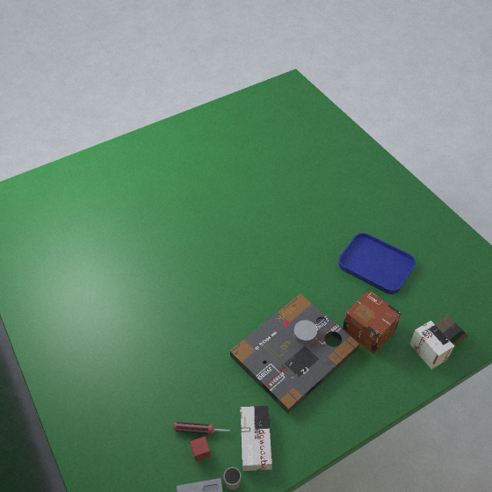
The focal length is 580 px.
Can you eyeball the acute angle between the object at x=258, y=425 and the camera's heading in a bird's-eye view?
1 deg.
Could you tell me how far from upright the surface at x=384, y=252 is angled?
89 deg.
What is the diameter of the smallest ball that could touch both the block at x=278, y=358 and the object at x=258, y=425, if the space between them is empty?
1 inch.
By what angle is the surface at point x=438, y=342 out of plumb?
90 deg.
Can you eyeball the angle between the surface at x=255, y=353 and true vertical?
90 deg.
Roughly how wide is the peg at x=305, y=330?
2 inches.
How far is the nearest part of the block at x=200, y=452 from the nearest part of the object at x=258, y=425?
2 inches.
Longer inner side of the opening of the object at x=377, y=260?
6 inches.
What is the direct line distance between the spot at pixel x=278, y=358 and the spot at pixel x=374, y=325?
8 inches.
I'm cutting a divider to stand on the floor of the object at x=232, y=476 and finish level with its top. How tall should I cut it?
1 inch.
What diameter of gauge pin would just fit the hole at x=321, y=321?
1 inch.
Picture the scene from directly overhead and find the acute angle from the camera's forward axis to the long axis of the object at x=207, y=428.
83 deg.
